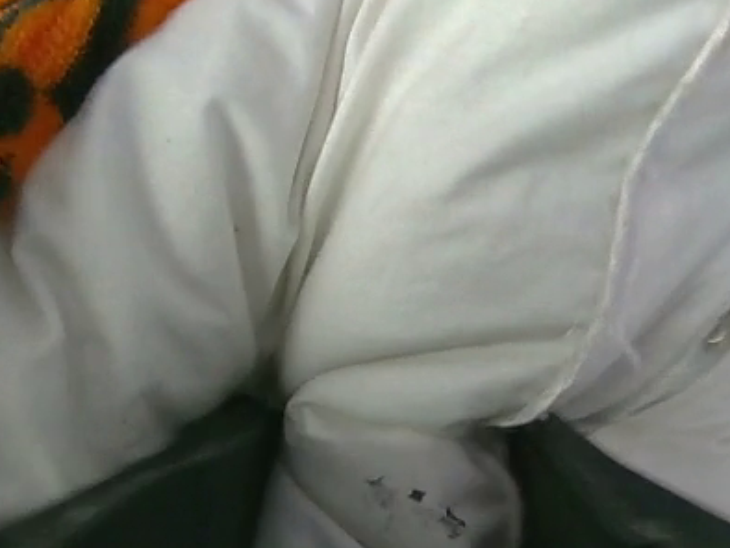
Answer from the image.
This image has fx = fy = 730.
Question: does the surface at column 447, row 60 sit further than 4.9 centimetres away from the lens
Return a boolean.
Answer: True

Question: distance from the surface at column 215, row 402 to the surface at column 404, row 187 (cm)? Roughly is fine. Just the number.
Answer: 5

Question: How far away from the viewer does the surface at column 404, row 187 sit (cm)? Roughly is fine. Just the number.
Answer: 10

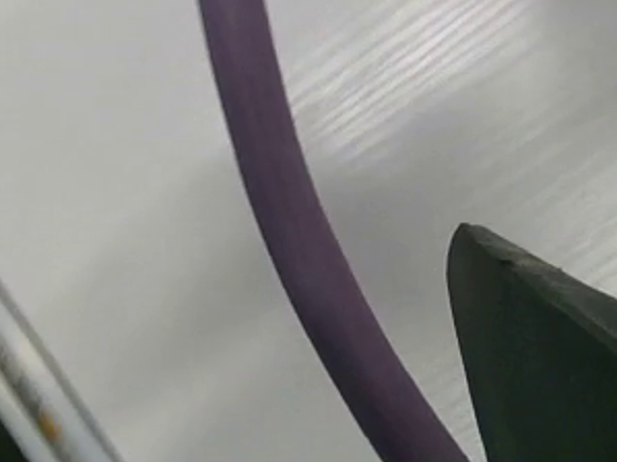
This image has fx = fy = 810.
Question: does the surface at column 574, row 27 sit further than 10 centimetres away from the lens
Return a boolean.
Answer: True

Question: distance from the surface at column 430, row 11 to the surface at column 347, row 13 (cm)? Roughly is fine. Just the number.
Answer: 3

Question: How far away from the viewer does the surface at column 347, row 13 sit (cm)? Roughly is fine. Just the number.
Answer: 26

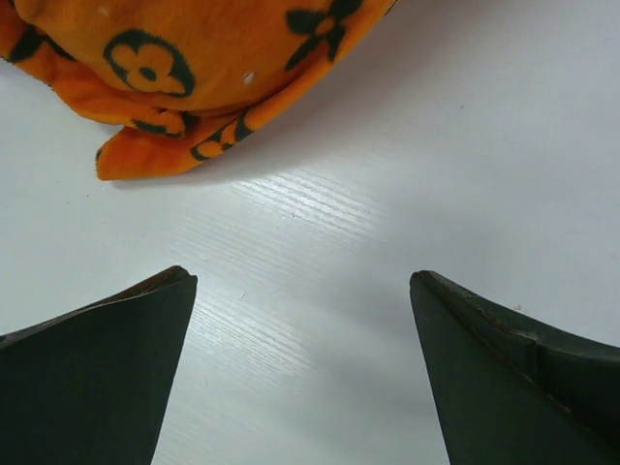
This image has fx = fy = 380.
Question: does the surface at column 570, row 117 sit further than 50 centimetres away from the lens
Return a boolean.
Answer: False

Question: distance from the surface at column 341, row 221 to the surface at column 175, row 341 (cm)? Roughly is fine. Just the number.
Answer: 16

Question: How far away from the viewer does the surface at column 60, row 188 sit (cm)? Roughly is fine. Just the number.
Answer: 29

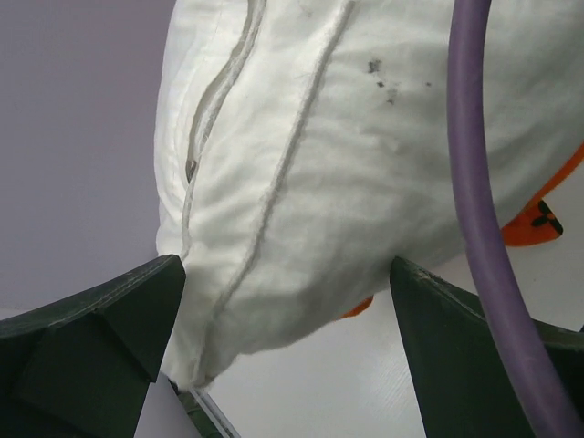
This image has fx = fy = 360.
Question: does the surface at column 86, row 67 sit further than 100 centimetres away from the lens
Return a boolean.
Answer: False

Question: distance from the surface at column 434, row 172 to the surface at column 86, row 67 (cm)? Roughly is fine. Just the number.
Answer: 64

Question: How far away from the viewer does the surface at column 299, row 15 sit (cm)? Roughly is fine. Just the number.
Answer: 12

